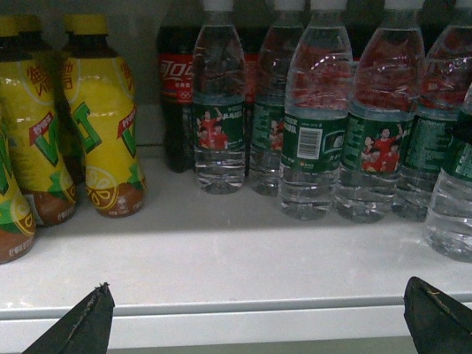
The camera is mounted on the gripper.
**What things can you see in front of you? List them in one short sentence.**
I can see yellow drink bottles, dark cola bottles, clear bottles with green labels, a shelf and the tips of my gripper.

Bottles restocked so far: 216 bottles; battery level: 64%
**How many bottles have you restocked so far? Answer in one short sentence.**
I have restocked 216 bottles so far.

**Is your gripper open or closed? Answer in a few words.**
It's open.

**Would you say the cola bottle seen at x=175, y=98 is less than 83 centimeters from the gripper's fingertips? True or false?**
True.

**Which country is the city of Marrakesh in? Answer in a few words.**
Morocco

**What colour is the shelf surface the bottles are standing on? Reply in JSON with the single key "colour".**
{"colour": "white"}

